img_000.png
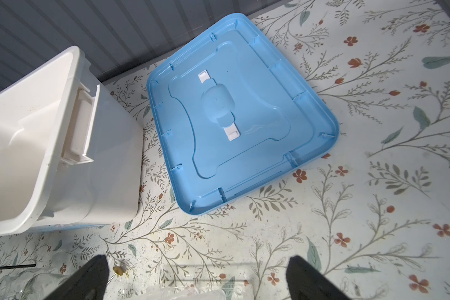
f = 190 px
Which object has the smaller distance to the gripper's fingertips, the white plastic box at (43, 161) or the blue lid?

the white plastic box

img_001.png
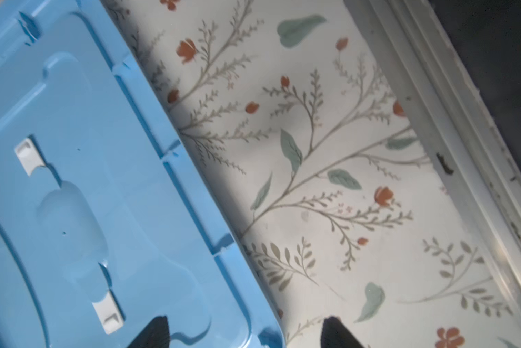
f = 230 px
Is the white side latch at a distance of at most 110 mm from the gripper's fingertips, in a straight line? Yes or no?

no

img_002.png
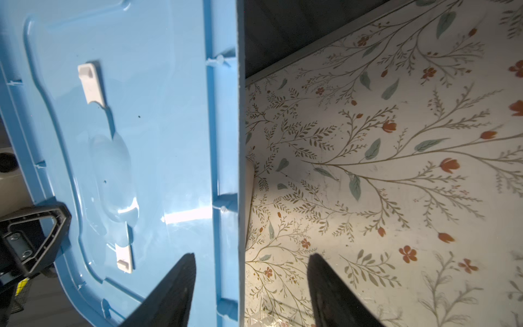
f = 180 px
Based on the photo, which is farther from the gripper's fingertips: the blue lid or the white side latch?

the white side latch

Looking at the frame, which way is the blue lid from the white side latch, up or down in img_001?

up

